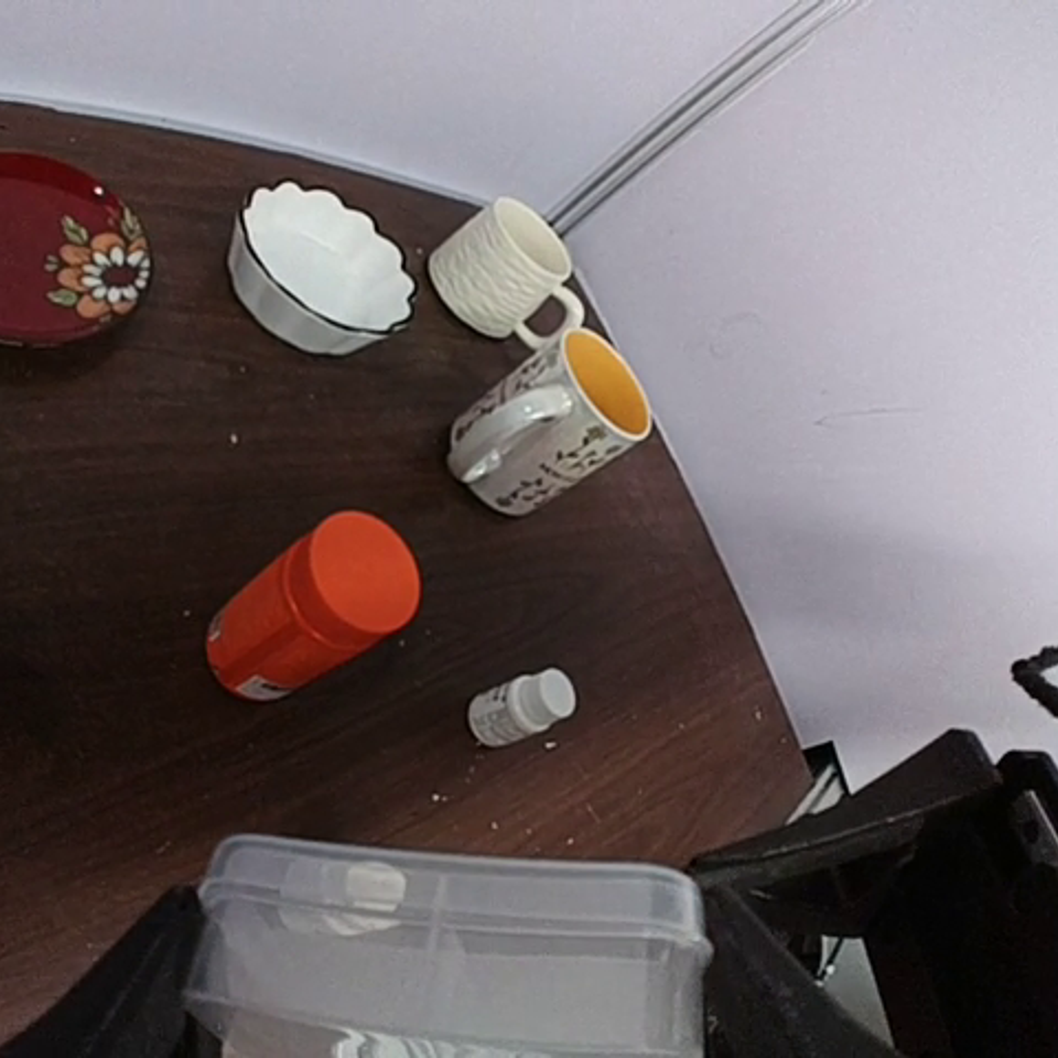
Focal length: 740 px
the small white bottle at (523, 706) est. width (cm): 3
the orange bottle at (338, 594) grasp width (cm): 5
object length the small white bottle at (523, 706) (cm): 6
depth at the small white bottle at (523, 706) (cm): 40
closer to viewer the orange bottle at (338, 594) vs the white bowl: orange bottle
